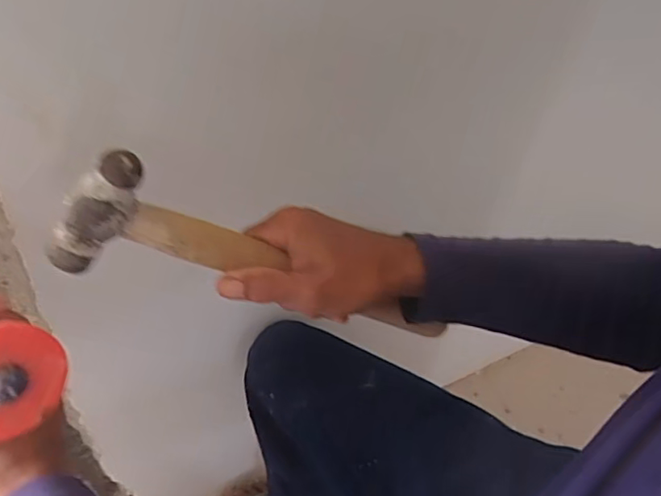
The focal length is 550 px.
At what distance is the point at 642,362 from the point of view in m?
0.446

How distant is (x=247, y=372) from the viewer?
25.86 inches

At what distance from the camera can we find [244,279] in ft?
1.240

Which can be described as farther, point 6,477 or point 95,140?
point 95,140

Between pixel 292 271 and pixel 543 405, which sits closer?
pixel 292 271

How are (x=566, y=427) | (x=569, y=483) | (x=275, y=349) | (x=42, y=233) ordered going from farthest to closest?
(x=566, y=427)
(x=275, y=349)
(x=42, y=233)
(x=569, y=483)

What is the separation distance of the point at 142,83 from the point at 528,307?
0.346 metres

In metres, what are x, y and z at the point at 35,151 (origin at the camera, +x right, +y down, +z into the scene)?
(-0.217, -0.071, 0.406)

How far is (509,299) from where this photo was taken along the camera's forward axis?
44.4cm

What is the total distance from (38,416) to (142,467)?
49.0 centimetres

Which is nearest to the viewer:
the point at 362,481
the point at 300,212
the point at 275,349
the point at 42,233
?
the point at 300,212

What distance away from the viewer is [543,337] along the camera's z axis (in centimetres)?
44.9

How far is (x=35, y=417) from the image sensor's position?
1.216ft

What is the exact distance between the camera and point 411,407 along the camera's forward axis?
0.595 m

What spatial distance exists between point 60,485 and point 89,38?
0.969 ft

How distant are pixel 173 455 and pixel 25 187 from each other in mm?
538

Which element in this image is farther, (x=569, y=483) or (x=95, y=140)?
(x=95, y=140)

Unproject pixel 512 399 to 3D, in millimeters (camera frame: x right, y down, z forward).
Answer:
(368, 308, 1119)

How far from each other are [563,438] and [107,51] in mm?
1042

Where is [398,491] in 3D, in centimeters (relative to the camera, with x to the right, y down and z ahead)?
(6.8, 24.4, 55.3)

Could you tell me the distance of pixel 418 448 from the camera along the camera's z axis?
573 mm

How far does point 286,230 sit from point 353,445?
0.289 m

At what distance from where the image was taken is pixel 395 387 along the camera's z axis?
0.604 m
